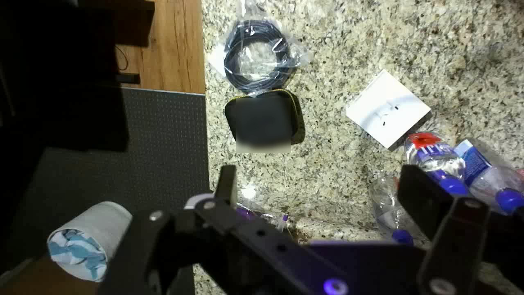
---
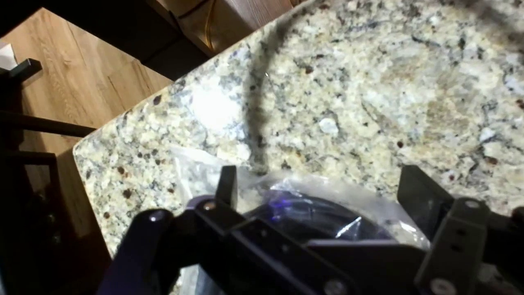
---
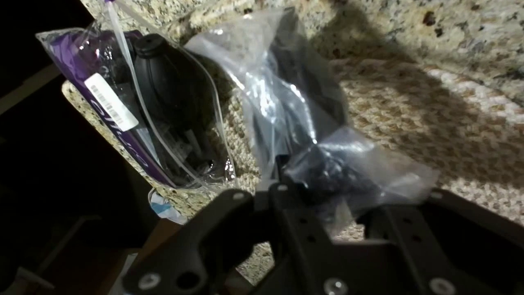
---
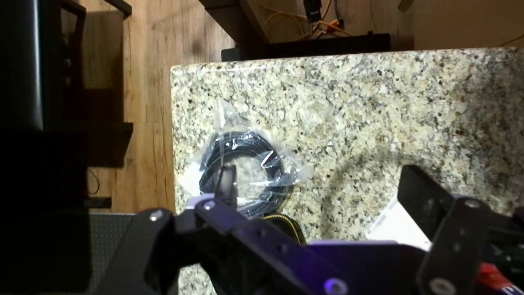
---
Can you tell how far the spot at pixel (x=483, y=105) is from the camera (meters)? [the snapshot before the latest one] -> 0.226
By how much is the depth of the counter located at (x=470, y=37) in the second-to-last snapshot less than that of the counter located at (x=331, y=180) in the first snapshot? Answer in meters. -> 0.468
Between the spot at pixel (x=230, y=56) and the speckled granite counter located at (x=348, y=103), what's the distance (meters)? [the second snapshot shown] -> 0.086
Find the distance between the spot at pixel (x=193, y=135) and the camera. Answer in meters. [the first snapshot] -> 1.703
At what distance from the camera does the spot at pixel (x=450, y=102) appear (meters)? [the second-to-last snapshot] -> 0.233
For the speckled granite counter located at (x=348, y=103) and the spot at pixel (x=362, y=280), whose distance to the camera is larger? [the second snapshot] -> speckled granite counter located at (x=348, y=103)
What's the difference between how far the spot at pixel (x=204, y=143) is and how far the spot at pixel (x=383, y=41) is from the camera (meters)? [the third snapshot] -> 0.113
